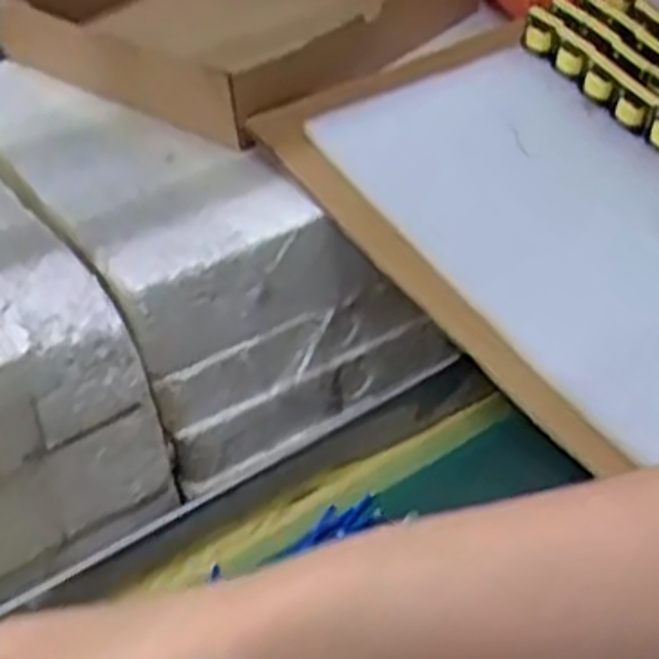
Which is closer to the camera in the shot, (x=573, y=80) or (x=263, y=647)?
(x=263, y=647)

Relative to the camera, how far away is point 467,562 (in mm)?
286

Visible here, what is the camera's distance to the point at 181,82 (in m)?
0.631

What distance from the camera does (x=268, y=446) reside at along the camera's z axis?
62.7 cm

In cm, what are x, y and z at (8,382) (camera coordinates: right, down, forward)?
(-14.2, 2.4, 50.4)

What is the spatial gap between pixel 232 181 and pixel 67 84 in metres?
0.159

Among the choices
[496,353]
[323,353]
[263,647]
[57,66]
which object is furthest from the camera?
[57,66]

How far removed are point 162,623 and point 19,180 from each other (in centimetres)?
42.0

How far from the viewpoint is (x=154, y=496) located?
1.939ft

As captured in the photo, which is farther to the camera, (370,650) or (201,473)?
(201,473)

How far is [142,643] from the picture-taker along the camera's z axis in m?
0.279

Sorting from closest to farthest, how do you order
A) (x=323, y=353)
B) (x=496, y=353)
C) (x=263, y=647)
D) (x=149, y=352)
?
(x=263, y=647) → (x=496, y=353) → (x=149, y=352) → (x=323, y=353)

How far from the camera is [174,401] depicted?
1.928 feet

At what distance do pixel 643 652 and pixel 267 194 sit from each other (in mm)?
366

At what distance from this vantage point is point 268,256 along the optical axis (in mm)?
574

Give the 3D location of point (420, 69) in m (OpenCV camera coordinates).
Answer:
(0.048, -0.135, 0.594)

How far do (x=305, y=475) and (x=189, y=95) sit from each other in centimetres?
24.8

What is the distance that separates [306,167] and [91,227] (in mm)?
116

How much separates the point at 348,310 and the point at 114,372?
154 mm

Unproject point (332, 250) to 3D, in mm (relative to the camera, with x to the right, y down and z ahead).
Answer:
(2, -42, 605)

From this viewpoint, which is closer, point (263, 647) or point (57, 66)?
point (263, 647)

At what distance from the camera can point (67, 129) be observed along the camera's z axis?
0.671m

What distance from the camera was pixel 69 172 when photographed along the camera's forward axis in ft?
2.088
